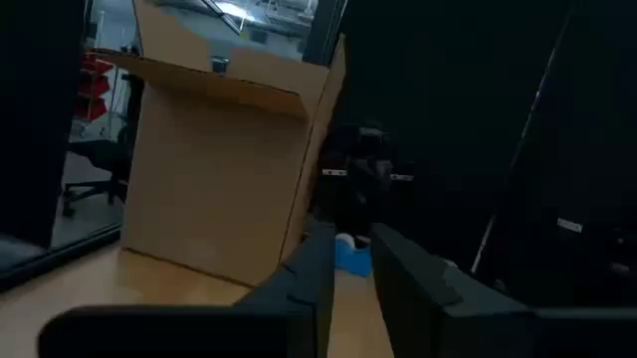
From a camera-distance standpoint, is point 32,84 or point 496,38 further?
point 32,84

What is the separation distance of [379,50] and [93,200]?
2100mm

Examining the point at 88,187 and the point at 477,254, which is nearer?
the point at 477,254

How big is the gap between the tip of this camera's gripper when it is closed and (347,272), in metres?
0.559

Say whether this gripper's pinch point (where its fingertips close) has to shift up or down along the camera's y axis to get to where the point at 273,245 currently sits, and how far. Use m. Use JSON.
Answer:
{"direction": "down", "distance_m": 0.074}

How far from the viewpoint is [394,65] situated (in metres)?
0.892

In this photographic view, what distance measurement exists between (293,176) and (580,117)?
2.726 feet

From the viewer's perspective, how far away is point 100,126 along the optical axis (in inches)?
130.48

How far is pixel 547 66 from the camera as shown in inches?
32.93

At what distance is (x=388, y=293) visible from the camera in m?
0.084

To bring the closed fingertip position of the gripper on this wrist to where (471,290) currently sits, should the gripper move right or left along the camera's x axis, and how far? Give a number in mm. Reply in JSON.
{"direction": "right", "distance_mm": 19}

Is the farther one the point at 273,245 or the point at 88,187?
the point at 88,187

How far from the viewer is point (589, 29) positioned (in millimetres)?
814

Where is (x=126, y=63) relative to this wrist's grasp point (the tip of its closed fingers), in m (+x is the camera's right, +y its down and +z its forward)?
(-0.239, -0.159, 0.266)

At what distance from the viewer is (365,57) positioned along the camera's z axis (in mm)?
901

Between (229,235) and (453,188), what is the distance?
2.151 feet

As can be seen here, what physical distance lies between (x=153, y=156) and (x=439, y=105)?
722 mm

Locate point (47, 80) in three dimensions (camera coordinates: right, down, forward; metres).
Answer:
(-1.031, -0.385, 1.200)

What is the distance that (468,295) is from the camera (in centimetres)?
6.0

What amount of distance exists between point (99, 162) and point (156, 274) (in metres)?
1.642

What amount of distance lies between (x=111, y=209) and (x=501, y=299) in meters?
2.418

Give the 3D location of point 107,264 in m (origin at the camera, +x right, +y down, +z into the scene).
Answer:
(-0.300, 0.116, 0.450)

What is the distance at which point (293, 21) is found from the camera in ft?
13.784

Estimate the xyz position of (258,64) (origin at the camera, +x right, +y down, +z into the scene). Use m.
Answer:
(-0.119, -0.225, 0.612)

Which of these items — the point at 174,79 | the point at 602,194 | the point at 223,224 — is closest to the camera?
the point at 174,79

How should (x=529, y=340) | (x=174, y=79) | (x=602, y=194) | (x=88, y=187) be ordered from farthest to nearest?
1. (x=88, y=187)
2. (x=602, y=194)
3. (x=174, y=79)
4. (x=529, y=340)

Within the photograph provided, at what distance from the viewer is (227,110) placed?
0.455m
